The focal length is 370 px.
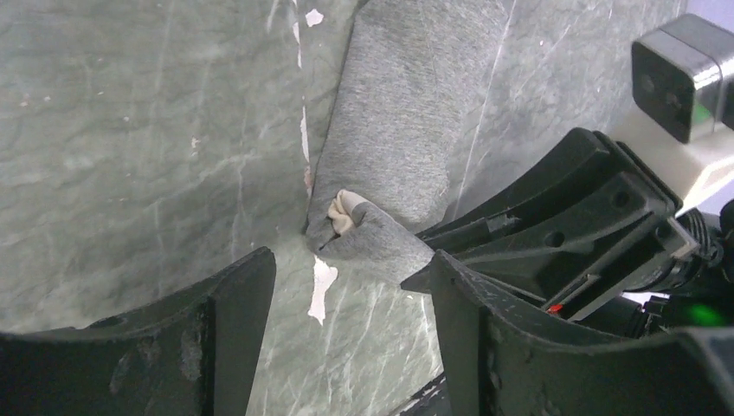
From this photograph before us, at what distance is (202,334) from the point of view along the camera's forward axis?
8.4 centimetres

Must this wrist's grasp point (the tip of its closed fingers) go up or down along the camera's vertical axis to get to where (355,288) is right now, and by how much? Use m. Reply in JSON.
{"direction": "down", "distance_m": 0.028}

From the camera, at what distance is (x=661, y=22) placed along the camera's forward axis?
44.3 cm

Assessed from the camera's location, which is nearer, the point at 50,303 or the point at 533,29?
the point at 50,303

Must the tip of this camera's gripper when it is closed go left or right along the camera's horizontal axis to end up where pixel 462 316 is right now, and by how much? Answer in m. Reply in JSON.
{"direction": "right", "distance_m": 0.032}

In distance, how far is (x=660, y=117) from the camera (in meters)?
0.17

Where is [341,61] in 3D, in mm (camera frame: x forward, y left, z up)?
(174, 11, 70)

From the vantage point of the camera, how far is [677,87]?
0.506ft

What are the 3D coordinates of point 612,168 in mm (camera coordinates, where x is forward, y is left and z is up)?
(184, -122, 21)

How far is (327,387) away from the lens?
0.22 meters

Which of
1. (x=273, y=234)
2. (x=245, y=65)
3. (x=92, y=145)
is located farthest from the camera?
(x=273, y=234)

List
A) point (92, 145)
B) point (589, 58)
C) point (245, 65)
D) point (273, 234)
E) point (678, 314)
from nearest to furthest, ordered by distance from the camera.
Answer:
point (92, 145)
point (245, 65)
point (273, 234)
point (678, 314)
point (589, 58)

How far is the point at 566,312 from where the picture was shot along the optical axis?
0.693 ft

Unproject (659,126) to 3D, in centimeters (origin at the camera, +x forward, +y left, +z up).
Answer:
(17.3, -13.8, 3.9)

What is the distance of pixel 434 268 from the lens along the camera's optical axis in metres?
0.14

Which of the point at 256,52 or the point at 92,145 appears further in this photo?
the point at 256,52

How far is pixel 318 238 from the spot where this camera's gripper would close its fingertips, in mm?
39

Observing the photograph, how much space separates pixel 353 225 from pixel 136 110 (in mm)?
99

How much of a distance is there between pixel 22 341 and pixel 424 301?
0.24 meters

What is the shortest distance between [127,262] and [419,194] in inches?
5.61

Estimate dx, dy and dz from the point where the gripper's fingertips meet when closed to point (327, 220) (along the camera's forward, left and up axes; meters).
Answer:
(0.033, 0.013, 0.013)

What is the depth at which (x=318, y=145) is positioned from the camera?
0.18 meters

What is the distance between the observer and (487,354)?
0.08 m

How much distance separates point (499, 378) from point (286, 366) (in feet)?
0.50

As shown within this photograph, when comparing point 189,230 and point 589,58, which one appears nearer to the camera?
point 189,230

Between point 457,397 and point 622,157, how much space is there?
14.9 centimetres

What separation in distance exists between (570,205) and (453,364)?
13.3cm
